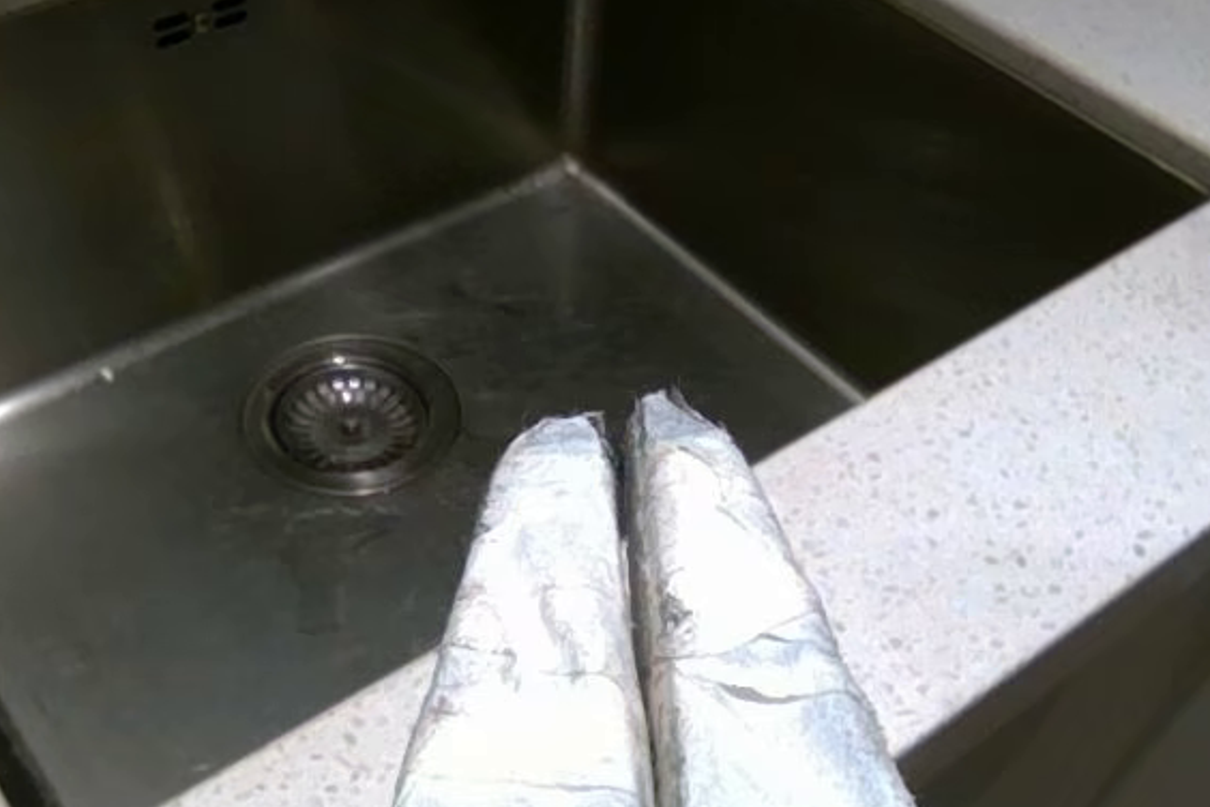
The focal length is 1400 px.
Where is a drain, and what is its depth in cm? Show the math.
Position in the image: (348, 423)
Opposite edges: (243, 416), (458, 416)
Size in pixels = 458 - 243 = 215 px
Physical size ≈ 11.4 cm
Depth = focal length · physical size / size in pixels = 1400 · 11.4 / 215 = 74.2 cm
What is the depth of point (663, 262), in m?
0.829
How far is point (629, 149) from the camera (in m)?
0.835
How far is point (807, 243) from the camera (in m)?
0.749
